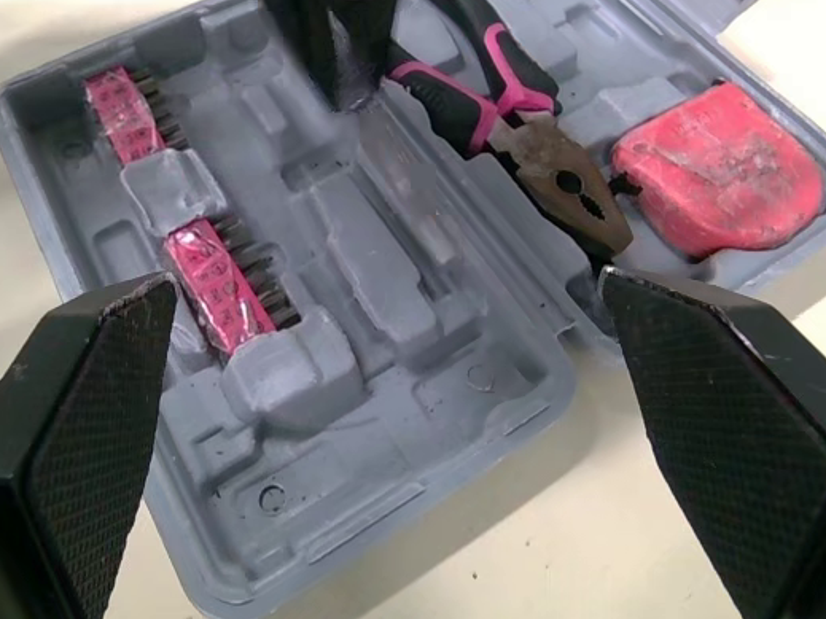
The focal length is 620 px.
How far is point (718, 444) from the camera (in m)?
0.072
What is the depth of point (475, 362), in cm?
18.8
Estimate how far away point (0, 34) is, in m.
0.267
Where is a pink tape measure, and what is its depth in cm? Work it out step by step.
Pixel: (716, 171)
Edges: (673, 106), (771, 248)
Size in the image = √((771 − 673)² + (248 − 106)²) = 173 px
Real size ≈ 5.8 cm
Depth = focal length × real size / size in the image = 620 × 5.8 / 173 = 20.8 cm
